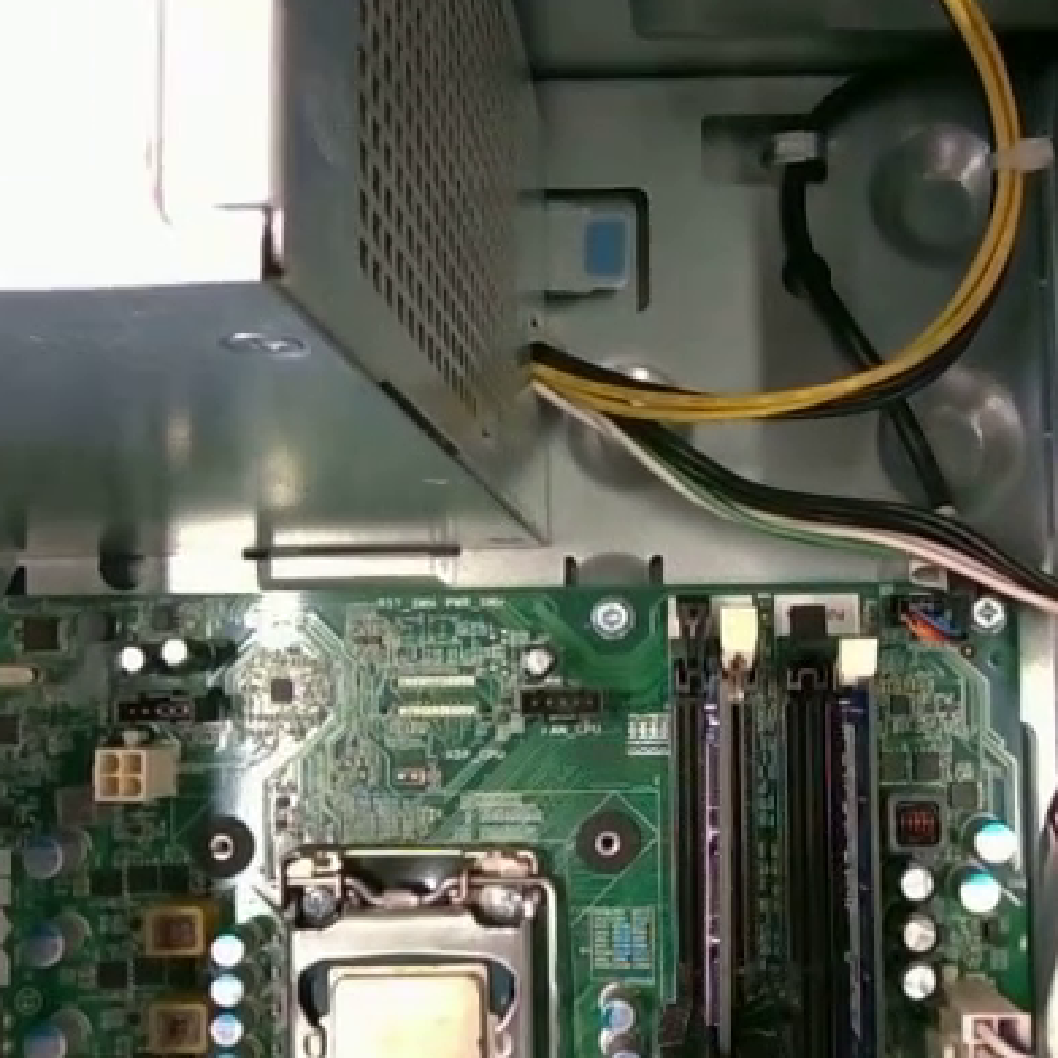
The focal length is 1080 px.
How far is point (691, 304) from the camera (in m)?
0.22
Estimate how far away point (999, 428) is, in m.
0.22
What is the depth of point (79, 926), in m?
0.21
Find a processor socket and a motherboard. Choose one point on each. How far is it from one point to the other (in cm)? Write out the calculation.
Processor socket: pixel (426, 999), depth ≈ 20.0 cm
Motherboard: pixel (198, 899), depth ≈ 20.5 cm
Difference across the image ≈ 4.8 cm
Depth difference = 20.5 − 20.0 = 0.5 cm
Total distance = √(difference across the image² + depth difference²) = √(4.8² + 0.5²) = 4.8 cm
